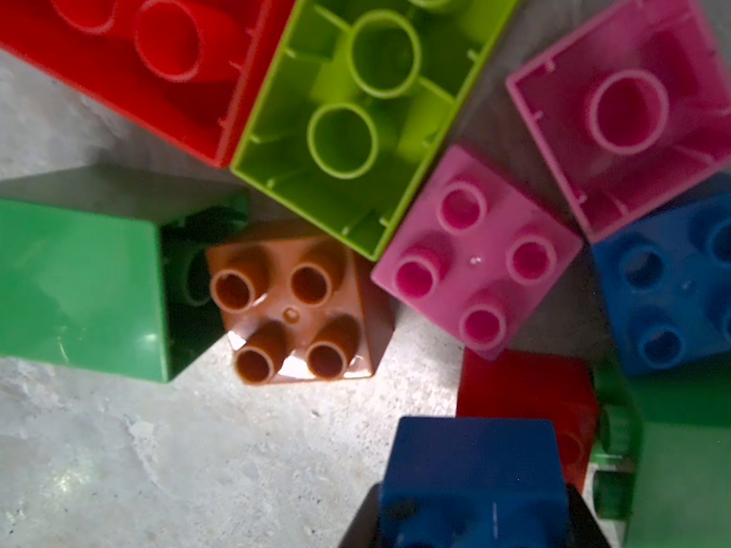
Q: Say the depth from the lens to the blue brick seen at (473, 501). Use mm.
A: 75 millimetres
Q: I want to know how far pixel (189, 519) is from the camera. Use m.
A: 0.162 metres
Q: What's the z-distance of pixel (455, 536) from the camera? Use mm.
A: 77 millimetres
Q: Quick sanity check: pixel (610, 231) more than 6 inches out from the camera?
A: No
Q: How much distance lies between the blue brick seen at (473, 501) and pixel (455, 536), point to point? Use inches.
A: 0.3 inches
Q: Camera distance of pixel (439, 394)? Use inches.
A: 4.9 inches
